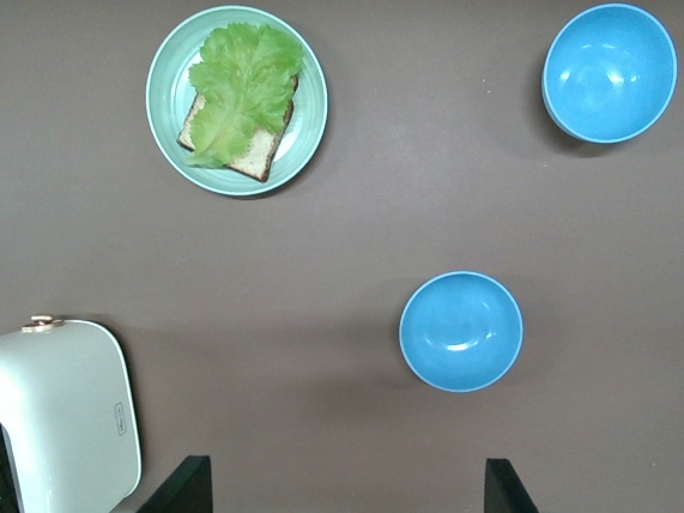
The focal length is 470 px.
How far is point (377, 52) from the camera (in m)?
0.513
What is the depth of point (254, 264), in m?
0.550
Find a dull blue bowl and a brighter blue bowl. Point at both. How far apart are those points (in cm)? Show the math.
Dull blue bowl: pixel (459, 330), depth ≈ 54.4 cm
Brighter blue bowl: pixel (611, 72), depth ≈ 50.5 cm
Offset in the image plane ≈ 32.8 cm
Depth offset = 54.4 - 50.5 = 3.9 cm
Total distance = √(offset in the image plane² + depth offset²) = √(32.8² + 3.9²) = 33.0 cm
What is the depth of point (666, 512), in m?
0.584
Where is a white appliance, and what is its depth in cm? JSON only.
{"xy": [65, 436], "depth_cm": 44.0}
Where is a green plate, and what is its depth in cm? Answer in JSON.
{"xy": [165, 133], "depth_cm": 51.3}
